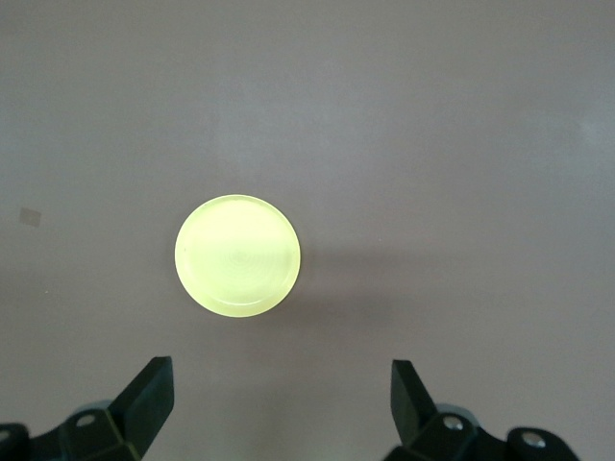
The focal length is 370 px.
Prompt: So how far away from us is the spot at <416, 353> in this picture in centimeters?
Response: 59.5

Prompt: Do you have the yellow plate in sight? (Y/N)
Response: Y

